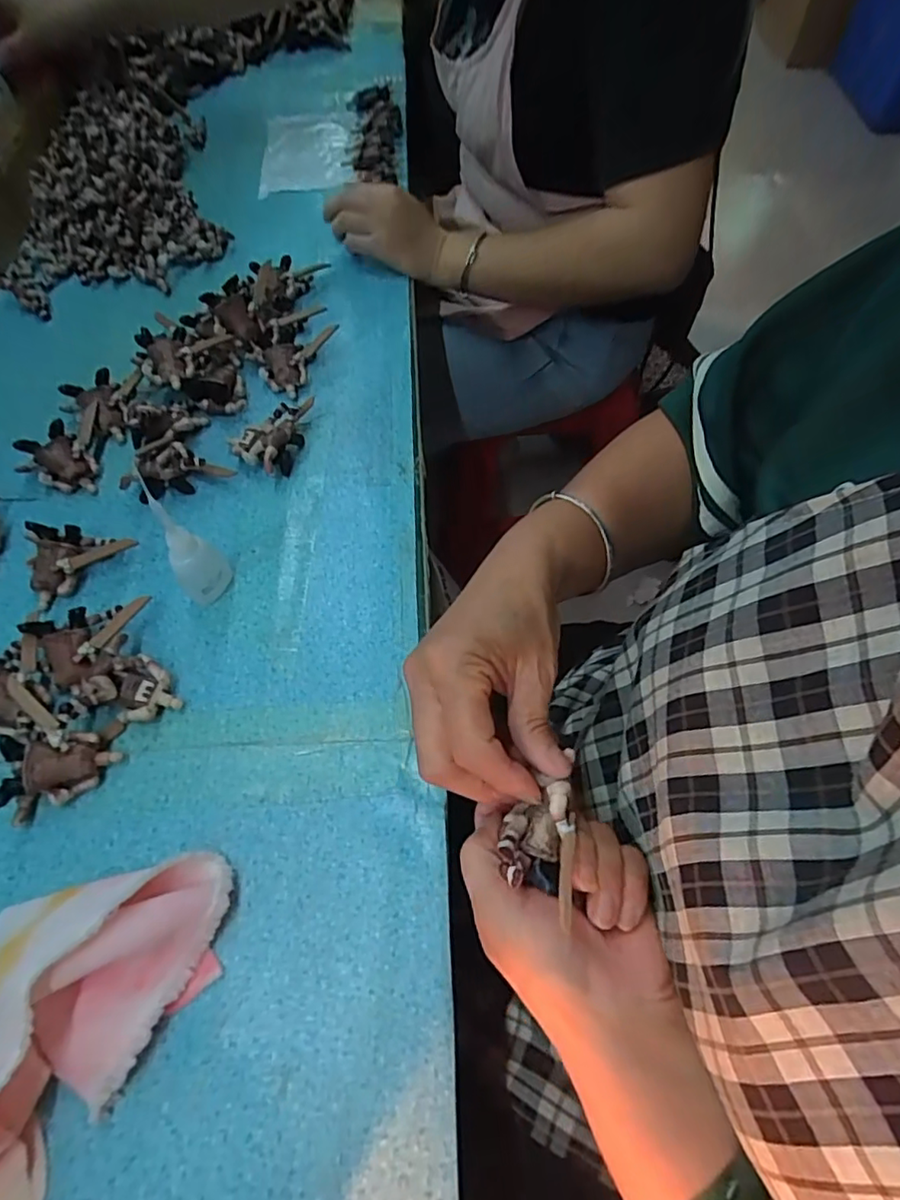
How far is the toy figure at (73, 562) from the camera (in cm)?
41.7
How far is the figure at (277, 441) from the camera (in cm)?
47.1
